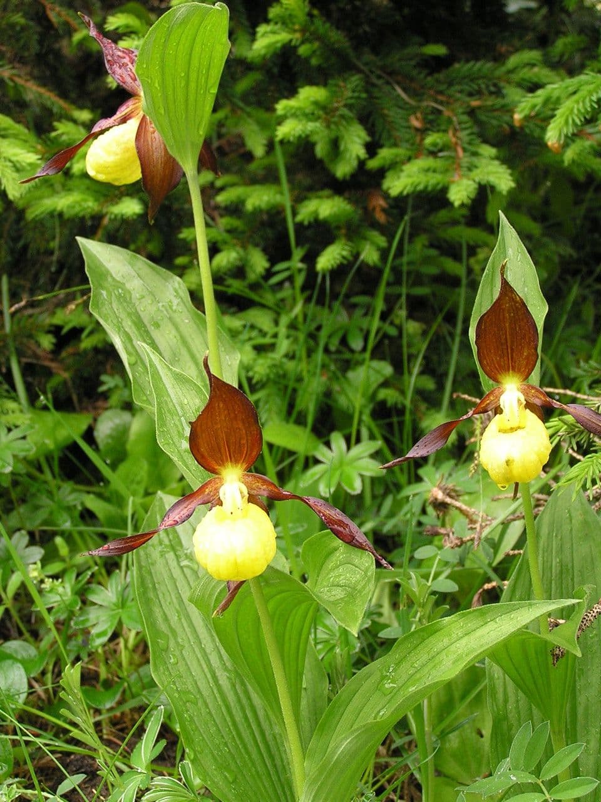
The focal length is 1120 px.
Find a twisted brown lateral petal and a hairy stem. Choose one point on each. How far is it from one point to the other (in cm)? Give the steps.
Twisted brown lateral petal: pixel (317, 507), depth ≈ 32.5 cm
Hairy stem: pixel (205, 277), depth ≈ 36.7 cm
Gap across the image ≈ 8.0 cm
Depth gap = 36.7 − 32.5 = 4.2 cm
Straight-line distance = √(gap across the image² + depth gap²) = √(8.0² + 4.2²) = 9.0 cm
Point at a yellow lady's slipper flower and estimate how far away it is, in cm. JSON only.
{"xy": [234, 495], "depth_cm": 32.7}
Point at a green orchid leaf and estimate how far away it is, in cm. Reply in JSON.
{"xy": [154, 343], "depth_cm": 41.7}
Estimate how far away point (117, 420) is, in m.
0.595
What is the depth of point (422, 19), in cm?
60.6
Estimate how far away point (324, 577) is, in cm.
36.8
